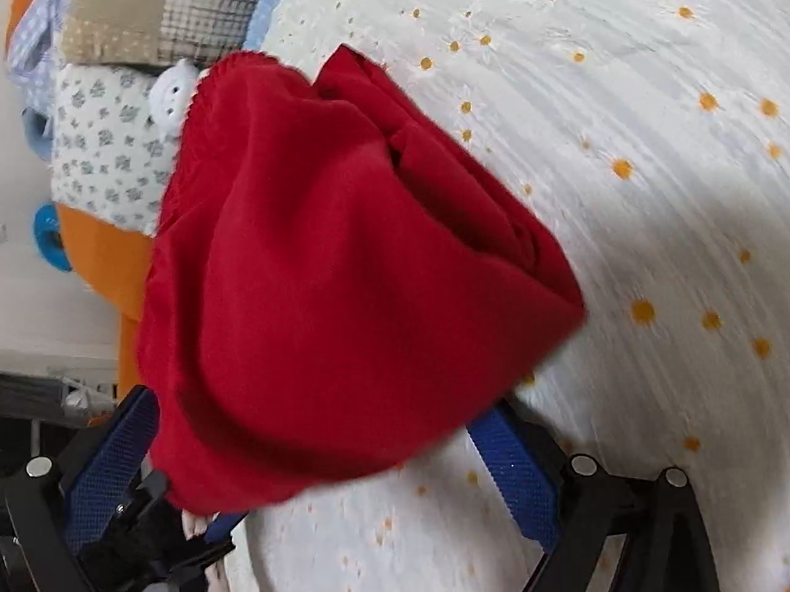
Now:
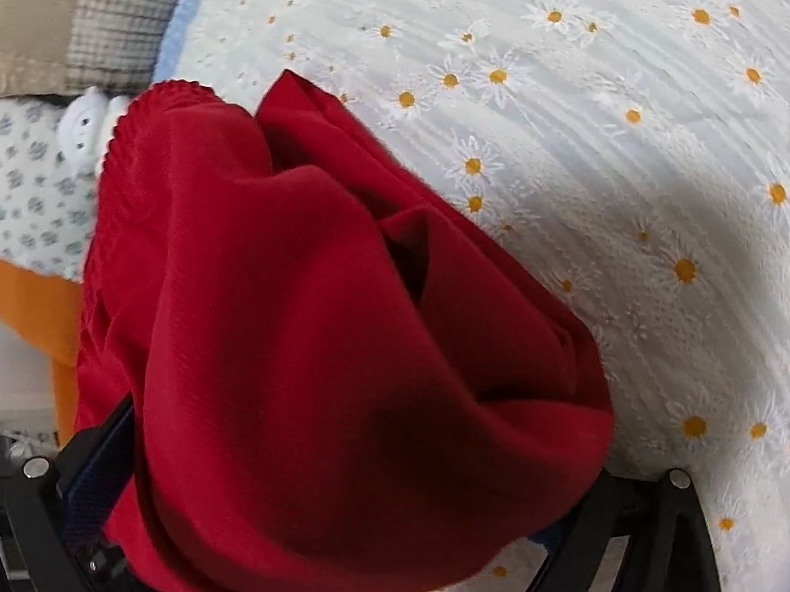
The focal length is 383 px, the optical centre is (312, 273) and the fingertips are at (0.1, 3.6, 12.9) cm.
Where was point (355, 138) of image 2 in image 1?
[388, 93]
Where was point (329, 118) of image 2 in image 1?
[373, 81]
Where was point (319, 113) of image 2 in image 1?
[366, 77]
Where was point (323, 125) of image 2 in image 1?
[367, 85]
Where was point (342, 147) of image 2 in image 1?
[376, 98]
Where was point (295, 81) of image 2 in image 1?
[349, 52]
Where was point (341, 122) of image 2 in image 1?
[381, 83]
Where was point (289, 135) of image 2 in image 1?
[339, 91]
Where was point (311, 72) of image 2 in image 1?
[364, 47]
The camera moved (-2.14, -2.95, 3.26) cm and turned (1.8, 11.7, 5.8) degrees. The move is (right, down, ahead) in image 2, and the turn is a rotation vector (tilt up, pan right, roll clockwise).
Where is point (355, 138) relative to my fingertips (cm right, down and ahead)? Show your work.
Same point in image 1: (388, 93)
Lens distortion: significant, but it mostly cancels in the depth
With the camera's turn undone = (388, 93) rotated by (-1.8, -11.7, -5.8) degrees = (291, 107)
Shift in x = 291 − 355 = -64 px
Pixels from centre = 291 − 312 = -21 px
Depth = (focal length × move right − pixels from centre × move ahead) ÷ shift = (383 × (-2.14) − (-21) × 3.26) ÷ (-64) = (-819.62 − (-68.46)) ÷ (-64) = -751.16 ÷ (-64) = 11.7 cm
Right of the camera ≈ 1.4 cm
Down from the camera ≈ -4.4 cm
Offset = (right, down, depth) − fingertips = (1.4, -4.4, 11.7) − (0.1, 3.6, 12.9) = (1.3, -8.0, -1.2) cm
Between the fingers? no
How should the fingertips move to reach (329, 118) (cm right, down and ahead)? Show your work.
Same point in image 1: (373, 81)
Lens distortion: significant, but it mostly cancels in the depth
With the camera's turn undone = (373, 81) rotated by (-1.8, -11.7, -5.8) degrees = (275, 96)
Shift in x = 275 − 329 = -54 px
Pixels from centre = 275 − 312 = -37 px
Depth = (focal length × move right − pixels from centre × move ahead) ÷ shift = (383 × (-2.14) − (-37) × 3.26) ÷ (-54) = (-819.62 − (-120.62)) ÷ (-54) = -699 ÷ (-54) = 12.9 cm
Right of the camera ≈ 0.6 cm
Down from the camera ≈ -5.5 cm
Offset = (right, down, depth) − fingertips = (0.6, -5.5, 12.9) − (0.1, 3.6, 12.9) = (0.5, -9.1, 0.0) cm
Between the fingers? no
